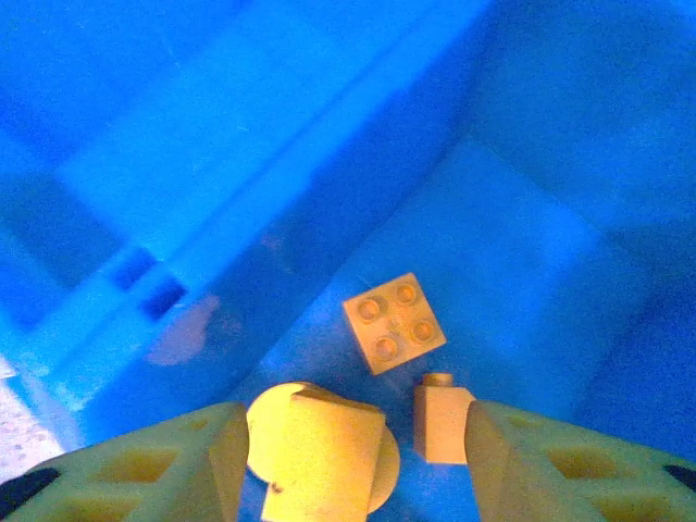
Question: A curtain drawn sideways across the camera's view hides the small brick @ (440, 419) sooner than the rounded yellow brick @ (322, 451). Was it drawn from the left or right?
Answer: right

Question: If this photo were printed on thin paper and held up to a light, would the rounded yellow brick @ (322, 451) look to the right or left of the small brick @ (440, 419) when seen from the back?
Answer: right

